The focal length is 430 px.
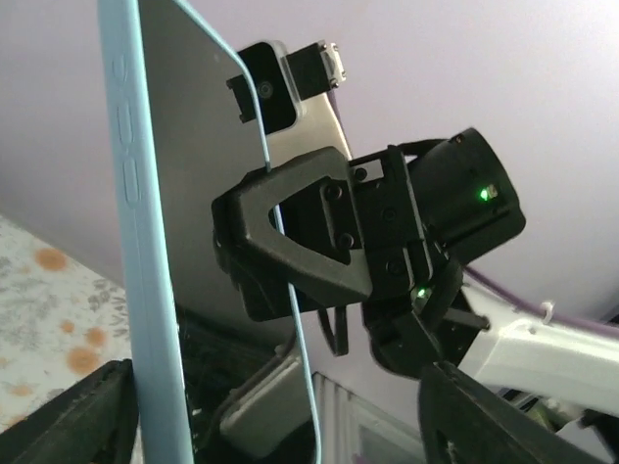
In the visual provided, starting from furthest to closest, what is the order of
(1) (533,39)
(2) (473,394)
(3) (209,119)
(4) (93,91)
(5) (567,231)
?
(5) (567,231) → (4) (93,91) → (1) (533,39) → (3) (209,119) → (2) (473,394)

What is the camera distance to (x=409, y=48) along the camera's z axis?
53.5cm

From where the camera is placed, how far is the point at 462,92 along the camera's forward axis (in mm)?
557

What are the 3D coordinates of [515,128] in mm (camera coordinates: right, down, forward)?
(267, -135, 575)

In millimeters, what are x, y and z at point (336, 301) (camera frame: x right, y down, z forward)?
(10, 27, 171)

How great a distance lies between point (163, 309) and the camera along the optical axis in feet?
0.290

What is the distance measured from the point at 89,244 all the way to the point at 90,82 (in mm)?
254

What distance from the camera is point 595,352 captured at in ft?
0.998

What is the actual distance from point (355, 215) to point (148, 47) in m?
0.107

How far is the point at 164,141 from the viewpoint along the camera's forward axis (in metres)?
0.104

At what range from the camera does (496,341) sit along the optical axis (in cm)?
29.6

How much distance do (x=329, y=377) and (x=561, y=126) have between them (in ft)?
1.752

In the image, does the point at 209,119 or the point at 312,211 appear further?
the point at 312,211

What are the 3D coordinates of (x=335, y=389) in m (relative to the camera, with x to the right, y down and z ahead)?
(0.044, 0.283, 0.769)

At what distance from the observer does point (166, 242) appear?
0.094 meters

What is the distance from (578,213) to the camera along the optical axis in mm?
622

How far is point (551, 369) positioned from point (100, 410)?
1.037 ft

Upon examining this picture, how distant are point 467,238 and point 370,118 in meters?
0.346

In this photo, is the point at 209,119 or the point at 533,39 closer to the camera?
the point at 209,119

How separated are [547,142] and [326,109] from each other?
0.487m

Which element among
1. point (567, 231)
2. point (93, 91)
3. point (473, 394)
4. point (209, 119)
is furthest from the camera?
point (567, 231)

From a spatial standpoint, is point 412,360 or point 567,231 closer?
point 412,360

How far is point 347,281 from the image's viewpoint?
166 mm
